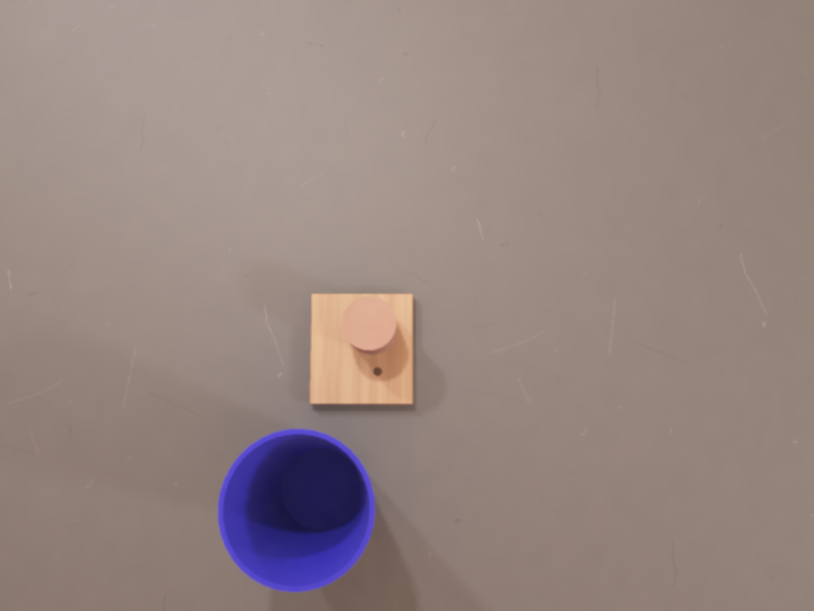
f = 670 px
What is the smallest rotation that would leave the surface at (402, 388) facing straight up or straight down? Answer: 0 degrees
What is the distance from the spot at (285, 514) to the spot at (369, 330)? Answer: 146mm
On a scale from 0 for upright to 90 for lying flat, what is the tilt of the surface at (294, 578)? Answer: 8 degrees
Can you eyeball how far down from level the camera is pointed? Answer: 81 degrees
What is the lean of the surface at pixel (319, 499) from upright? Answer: 90 degrees
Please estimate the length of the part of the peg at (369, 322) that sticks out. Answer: 35mm
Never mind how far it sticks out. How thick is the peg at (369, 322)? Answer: 38mm
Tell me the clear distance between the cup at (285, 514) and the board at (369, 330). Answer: 28mm
